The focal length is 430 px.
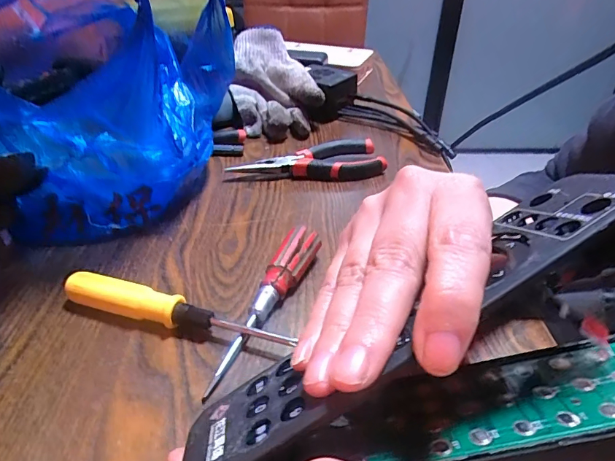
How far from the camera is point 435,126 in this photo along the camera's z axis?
1874 millimetres

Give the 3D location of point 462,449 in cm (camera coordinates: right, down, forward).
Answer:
(4.3, 6.1, 12.0)

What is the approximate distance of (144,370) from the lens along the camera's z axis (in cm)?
24.6

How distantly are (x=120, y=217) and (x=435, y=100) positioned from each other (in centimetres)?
171.0

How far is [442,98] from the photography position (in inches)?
72.22

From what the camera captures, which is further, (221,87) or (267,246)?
(221,87)

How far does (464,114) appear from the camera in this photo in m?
1.822

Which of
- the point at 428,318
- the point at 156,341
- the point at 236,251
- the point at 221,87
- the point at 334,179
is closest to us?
the point at 428,318

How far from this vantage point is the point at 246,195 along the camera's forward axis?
0.410m

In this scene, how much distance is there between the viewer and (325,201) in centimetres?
39.8

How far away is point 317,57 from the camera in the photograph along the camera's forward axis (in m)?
0.611

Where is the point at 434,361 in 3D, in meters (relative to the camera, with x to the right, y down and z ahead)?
(0.033, 0.034, 0.111)

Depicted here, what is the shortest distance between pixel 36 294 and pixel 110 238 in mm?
67

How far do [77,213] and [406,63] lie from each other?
4.841ft

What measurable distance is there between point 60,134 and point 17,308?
144 mm

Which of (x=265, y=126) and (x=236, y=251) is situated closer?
(x=236, y=251)

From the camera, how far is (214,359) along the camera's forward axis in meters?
0.251

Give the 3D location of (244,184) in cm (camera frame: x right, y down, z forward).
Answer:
(-6.3, -4.5, 42.6)

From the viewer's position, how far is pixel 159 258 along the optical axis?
324mm

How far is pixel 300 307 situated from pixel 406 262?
0.159m

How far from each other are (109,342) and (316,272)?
144 mm

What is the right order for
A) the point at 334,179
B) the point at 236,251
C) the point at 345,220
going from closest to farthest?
1. the point at 236,251
2. the point at 345,220
3. the point at 334,179

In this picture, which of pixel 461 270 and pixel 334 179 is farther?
pixel 334 179
